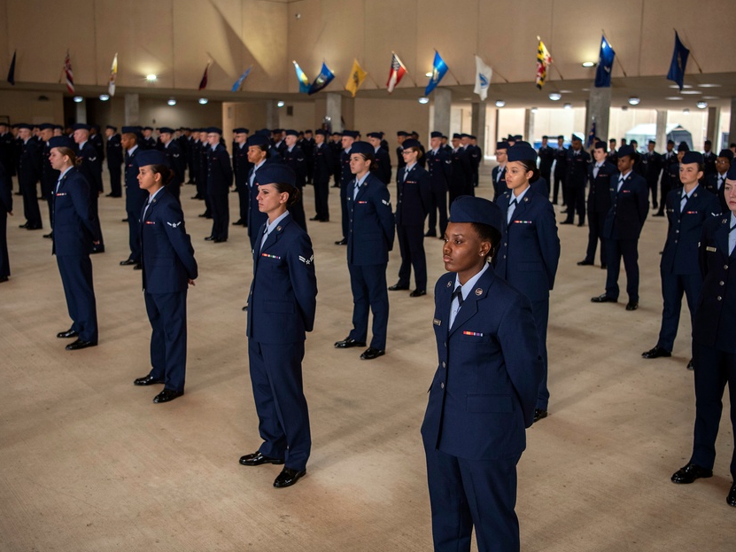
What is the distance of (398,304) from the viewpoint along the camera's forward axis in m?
8.97

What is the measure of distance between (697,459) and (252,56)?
28947mm

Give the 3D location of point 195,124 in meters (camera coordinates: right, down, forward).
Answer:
(-8.91, -7.81, 39.17)

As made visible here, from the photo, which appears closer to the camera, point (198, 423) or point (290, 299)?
point (290, 299)

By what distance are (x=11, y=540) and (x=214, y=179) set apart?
952cm

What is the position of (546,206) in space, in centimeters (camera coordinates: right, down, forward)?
(127, -49, 538)

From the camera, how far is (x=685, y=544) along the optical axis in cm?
374

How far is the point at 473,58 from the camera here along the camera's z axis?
24.1 m

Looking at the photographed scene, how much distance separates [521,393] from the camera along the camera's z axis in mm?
2882

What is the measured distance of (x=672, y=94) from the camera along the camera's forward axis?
25314 millimetres

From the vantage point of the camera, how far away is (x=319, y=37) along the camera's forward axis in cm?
2991

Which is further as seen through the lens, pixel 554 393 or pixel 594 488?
pixel 554 393

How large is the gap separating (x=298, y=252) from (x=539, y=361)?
1832mm

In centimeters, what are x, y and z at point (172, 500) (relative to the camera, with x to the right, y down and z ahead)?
(-108, 124, 418)

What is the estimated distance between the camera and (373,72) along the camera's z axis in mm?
27507

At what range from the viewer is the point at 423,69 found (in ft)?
83.9

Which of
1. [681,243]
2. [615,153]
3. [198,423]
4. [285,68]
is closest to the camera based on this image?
[198,423]

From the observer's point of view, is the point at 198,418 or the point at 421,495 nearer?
the point at 421,495

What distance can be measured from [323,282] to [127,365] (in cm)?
401

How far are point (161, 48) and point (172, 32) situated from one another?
2.50 feet

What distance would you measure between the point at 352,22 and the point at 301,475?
25939 millimetres

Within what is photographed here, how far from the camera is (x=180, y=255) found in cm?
557

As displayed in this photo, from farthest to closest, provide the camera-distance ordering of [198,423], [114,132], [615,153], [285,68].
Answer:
[285,68] > [114,132] > [615,153] > [198,423]
